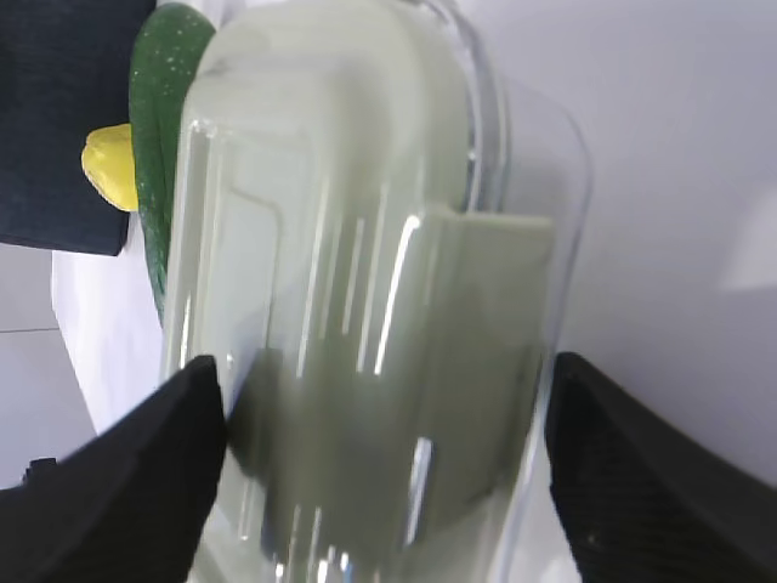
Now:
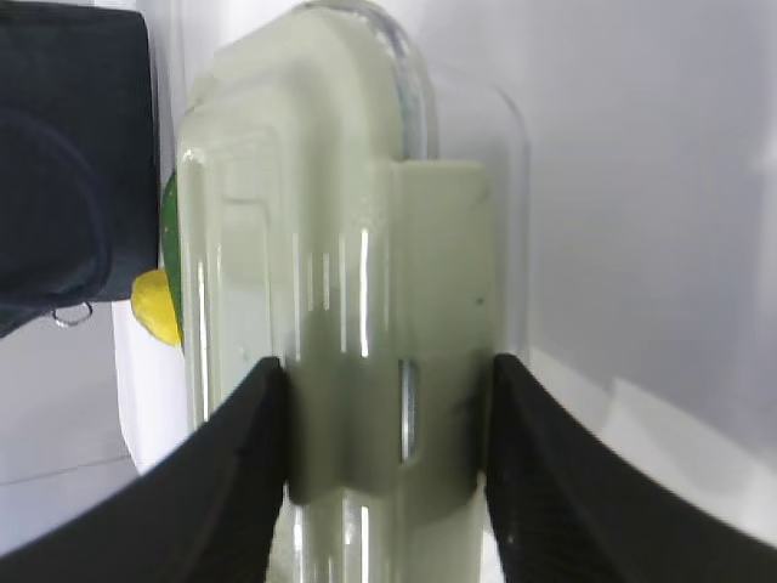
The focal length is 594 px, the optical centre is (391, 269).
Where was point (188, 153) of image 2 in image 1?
moved
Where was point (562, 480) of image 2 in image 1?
on the gripper
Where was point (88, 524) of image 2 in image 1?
on the gripper
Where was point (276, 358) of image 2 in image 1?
moved
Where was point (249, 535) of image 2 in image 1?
on the gripper
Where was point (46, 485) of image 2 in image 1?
out of view
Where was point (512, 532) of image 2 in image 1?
on the gripper
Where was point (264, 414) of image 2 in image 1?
on the gripper
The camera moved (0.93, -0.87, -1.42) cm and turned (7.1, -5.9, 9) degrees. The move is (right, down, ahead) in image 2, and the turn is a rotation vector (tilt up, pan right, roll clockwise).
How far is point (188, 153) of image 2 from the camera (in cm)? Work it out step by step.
Match in image 1: it moved, so can't triangulate
Estimated depth ≈ 15.4 cm
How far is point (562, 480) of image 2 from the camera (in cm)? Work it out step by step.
Match in image 1: it moves with the camera, so can't triangulate
Estimated depth ≈ 7.6 cm
